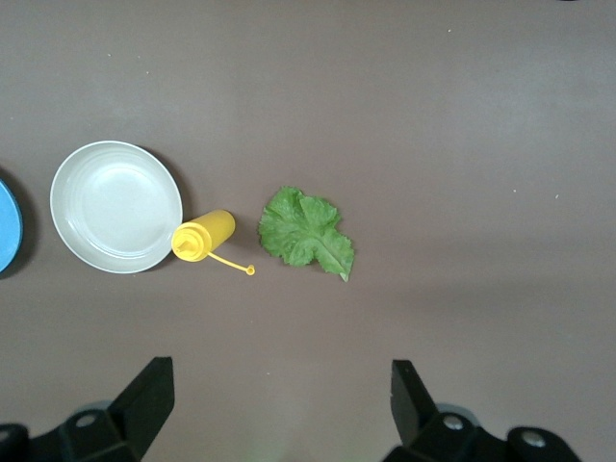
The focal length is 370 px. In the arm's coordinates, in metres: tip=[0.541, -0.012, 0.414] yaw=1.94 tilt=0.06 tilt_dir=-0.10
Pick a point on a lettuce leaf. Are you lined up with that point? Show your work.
Lettuce leaf: at (298, 231)
Going straight down, the gripper lands at: (307, 227)
Error right in the image ≈ -0.014 m
Error up in the image ≈ -0.006 m
Image right, in the arm's axes = (cos(yaw), sin(yaw)) = (cos(1.94), sin(1.94)) = (-0.361, 0.933)
Image up, in the arm's axes = (-sin(yaw), cos(yaw)) = (-0.933, -0.361)
Move = error right × image right + error up × image up = -0.014 × (-0.361, 0.933) + (-0.006) × (-0.933, -0.361) = (0.011, -0.011) m
Target = tip + move = (0.541, -0.012) + (0.011, -0.011) = (0.552, -0.023) m
Distance to move = √(0.011² + (-0.011)²) = 0.016 m
Lined up (within 0.02 m)? 0.016 < 0.02, so yes
